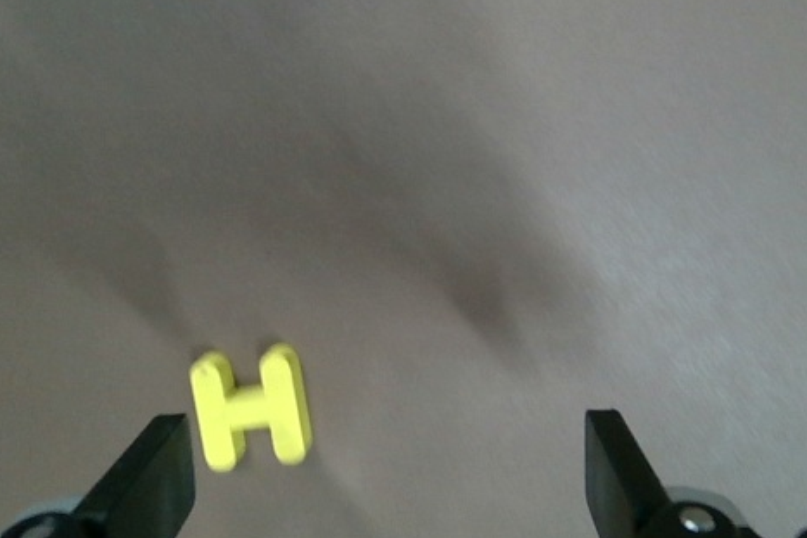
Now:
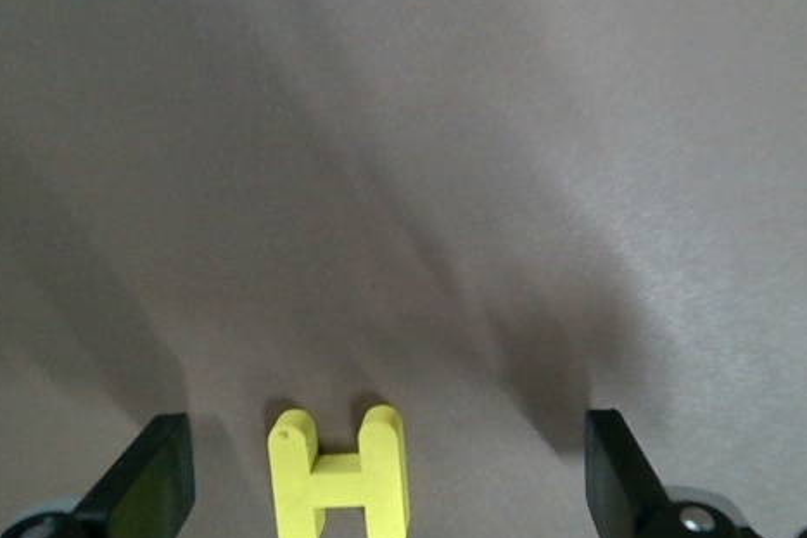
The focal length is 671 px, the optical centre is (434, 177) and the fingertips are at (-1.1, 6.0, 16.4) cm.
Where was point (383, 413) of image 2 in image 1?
[279, 352]
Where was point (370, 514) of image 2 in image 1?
[275, 433]
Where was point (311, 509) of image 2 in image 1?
[229, 430]
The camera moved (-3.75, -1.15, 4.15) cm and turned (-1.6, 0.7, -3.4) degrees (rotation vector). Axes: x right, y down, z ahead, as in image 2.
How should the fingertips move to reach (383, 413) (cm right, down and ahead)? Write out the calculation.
In image 1: (279, 352)
Lens distortion: small
With the camera's turn undone = (279, 352) rotated by (1.6, -0.7, 3.4) degrees = (262, 323)
Shift in x = 262 - 383 = -121 px
Pixels from centre = 262 - 434 = -172 px
Depth = (focal length * move right - pixels from centre * move ahead) / shift = (671 * (-3.75) - (-172) * 4.15) / (-121) = (-2516.25 - (-713.8)) / (-121) = -1802.45 / (-121) = 14.9 cm
Right of the camera = (x - centre x) * depth / focal length = (383 - 434) * 14.9 / 671 = -1.1 cm
Down from the camera = (y - centre y) * depth / focal length = (413 - 177) * 14.9 / 671 = 5.2 cm
Offset = (right, down, depth) - fingertips = (-1.1, 5.2, 14.9) - (-1.1, 6.0, 16.4) = (0.0, -0.8, -1.5) cm
Is that point where the fingertips would close? yes
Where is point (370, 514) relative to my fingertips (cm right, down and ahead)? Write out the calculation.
In image 1: (275, 433)
Lens distortion: small
With the camera's turn undone = (275, 433) rotated by (1.6, -0.7, 3.4) degrees = (254, 403)
Shift in x = 254 - 370 = -116 px
Pixels from centre = 254 - 434 = -180 px
Depth = (focal length * move right - pixels from centre * move ahead) / shift = (671 * (-3.75) - (-180) * 4.15) / (-116) = (-2516.25 - (-747)) / (-116) = -1769.25 / (-116) = 15.3 cm
Right of the camera = (x - centre x) * depth / focal length = (370 - 434) * 15.3 / 671 = -1.5 cm
Down from the camera = (y - centre y) * depth / focal length = (514 - 177) * 15.3 / 671 = 7.7 cm
Offset = (right, down, depth) - fingertips = (-1.5, 7.7, 15.3) - (-1.1, 6.0, 16.4) = (-0.4, 1.7, -1.1) cm
Is that point where the fingertips would close? maybe
